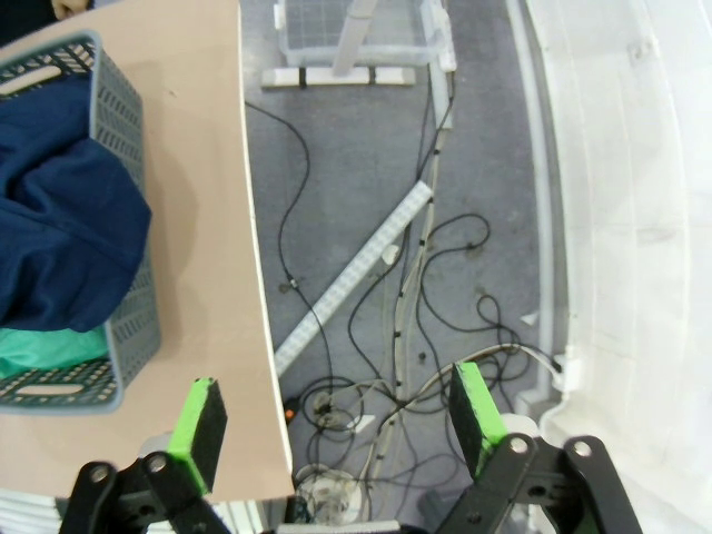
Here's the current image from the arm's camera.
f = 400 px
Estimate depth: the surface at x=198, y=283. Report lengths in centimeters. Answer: 38.0 centimeters
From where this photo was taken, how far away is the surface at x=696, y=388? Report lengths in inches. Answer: 29.9 inches
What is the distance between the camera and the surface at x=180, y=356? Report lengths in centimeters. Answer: 38.4 centimeters
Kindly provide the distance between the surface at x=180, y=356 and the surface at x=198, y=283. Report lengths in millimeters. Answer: 79 millimeters
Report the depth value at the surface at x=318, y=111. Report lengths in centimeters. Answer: 124.7 centimeters
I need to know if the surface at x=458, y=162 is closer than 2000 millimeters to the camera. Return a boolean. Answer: true
